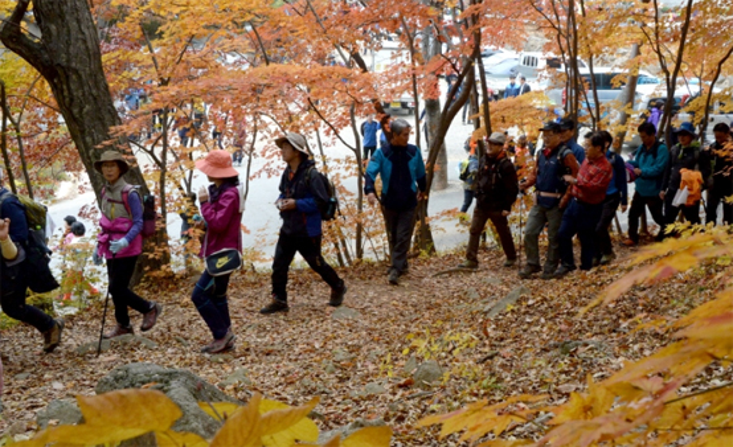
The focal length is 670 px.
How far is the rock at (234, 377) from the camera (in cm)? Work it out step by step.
Edges: (218, 383), (250, 381)
Real span: about 24.4 cm
Span in the image = sqrt((250 - 218)^2 + (383 - 381)^2) = 32 px
Distance = focal length * real span / span in the image = 670 * 24.4 / 32 = 510.9 cm
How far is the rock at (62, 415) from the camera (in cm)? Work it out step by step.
Edges: (36, 416), (80, 410)
Real span: about 23.9 cm
Span in the image = sqrt((80 - 36)^2 + (416 - 410)^2) = 44 px
Distance = focal length * real span / span in the image = 670 * 23.9 / 44 = 363.9 cm
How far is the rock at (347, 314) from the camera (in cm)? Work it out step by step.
Edges: (331, 314), (359, 312)
Real span: about 31.2 cm
Span in the image = sqrt((359 - 331)^2 + (314 - 312)^2) = 28 px
Distance = focal length * real span / span in the image = 670 * 31.2 / 28 = 746.6 cm
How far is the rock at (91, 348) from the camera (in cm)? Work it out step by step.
Edges: (74, 352), (111, 343)
Real span: about 34.7 cm
Span in the image = sqrt((111 - 74)^2 + (352 - 343)^2) = 38 px
Distance = focal length * real span / span in the image = 670 * 34.7 / 38 = 611.8 cm
